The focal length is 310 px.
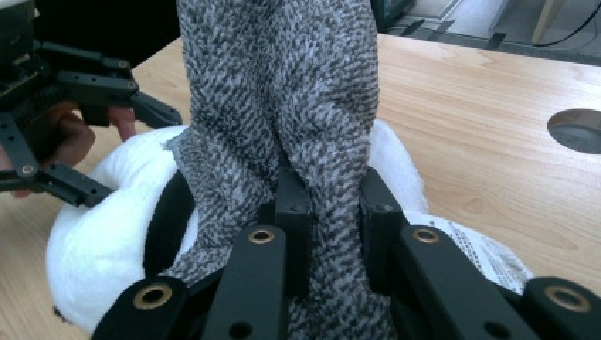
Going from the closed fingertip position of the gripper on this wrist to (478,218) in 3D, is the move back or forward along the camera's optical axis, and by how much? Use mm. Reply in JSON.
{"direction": "forward", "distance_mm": 100}

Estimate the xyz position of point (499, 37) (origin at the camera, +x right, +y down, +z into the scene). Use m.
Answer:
(0.879, -0.581, 1.343)

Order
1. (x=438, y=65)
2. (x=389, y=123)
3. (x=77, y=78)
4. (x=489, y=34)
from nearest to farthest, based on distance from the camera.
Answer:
(x=77, y=78) → (x=389, y=123) → (x=438, y=65) → (x=489, y=34)

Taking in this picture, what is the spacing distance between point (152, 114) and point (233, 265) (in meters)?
0.19

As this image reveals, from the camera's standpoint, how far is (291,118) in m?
0.09

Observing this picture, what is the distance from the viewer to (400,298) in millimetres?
74

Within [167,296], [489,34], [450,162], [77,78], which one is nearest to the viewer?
[167,296]

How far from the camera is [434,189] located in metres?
0.23

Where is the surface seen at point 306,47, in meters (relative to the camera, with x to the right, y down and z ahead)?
(0.002, -0.036, 0.089)

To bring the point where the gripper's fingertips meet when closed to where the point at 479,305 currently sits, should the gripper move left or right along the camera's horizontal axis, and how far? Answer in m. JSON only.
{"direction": "right", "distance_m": 0.022}

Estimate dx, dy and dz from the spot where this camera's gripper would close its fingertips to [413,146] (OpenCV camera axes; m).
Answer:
(0.089, -0.026, 0.152)

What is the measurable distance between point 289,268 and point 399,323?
29 millimetres

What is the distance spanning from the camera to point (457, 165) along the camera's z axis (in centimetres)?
24.3

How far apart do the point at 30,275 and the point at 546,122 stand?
46.0 centimetres

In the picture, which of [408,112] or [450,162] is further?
[408,112]

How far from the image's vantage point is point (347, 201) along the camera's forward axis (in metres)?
0.08

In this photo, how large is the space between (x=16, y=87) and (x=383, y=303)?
24.0 centimetres

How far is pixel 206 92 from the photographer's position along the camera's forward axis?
92 mm

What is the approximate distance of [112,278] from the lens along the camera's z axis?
0.14 meters

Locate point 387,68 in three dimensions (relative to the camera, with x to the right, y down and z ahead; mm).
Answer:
(97, -112, 341)

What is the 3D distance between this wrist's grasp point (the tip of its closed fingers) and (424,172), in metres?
0.16

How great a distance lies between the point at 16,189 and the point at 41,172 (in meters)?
0.02

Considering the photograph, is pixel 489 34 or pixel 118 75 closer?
pixel 118 75

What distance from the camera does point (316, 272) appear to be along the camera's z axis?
0.271 feet

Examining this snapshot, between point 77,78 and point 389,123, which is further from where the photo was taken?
point 389,123

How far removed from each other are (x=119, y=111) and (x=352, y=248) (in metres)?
0.22

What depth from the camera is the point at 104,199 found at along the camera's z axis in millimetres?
172
